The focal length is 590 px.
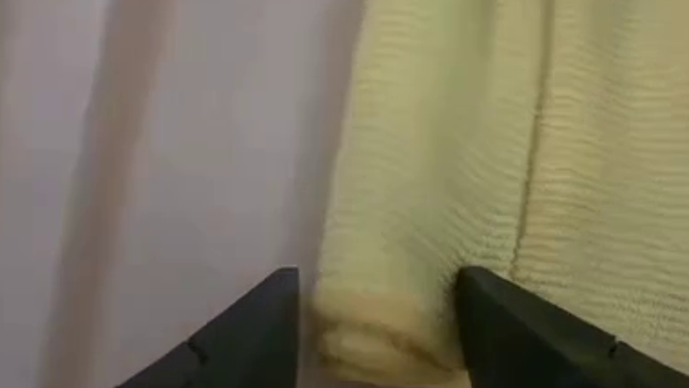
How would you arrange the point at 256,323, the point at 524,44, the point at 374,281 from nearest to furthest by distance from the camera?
the point at 256,323, the point at 374,281, the point at 524,44

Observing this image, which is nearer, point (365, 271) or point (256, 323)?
point (256, 323)

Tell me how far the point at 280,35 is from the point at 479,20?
4.1cm

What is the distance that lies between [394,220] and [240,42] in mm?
49

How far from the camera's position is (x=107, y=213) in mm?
111

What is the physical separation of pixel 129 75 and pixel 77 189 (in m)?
0.025

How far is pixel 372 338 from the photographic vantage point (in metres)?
0.104

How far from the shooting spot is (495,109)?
11.7cm

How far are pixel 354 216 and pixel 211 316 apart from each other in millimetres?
34

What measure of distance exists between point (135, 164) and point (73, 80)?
0.021m

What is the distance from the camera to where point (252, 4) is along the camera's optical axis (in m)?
0.122

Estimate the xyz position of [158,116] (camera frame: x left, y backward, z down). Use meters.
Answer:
(0.037, -0.115, -0.015)

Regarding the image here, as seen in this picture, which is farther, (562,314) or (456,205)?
(456,205)

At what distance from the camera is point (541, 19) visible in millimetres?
124

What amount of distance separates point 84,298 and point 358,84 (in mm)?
65

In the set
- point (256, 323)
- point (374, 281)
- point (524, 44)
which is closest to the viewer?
point (256, 323)

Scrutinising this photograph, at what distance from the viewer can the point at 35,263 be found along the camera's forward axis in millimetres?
108

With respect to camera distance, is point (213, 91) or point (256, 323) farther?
point (213, 91)

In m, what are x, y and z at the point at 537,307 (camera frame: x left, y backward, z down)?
(-0.028, -0.087, 0.017)

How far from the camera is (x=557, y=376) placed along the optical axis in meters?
0.072

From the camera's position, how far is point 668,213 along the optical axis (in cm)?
12.1

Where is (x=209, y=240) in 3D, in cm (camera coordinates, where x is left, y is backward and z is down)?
(2.6, -11.2, 0.9)

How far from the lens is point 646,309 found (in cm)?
11.8
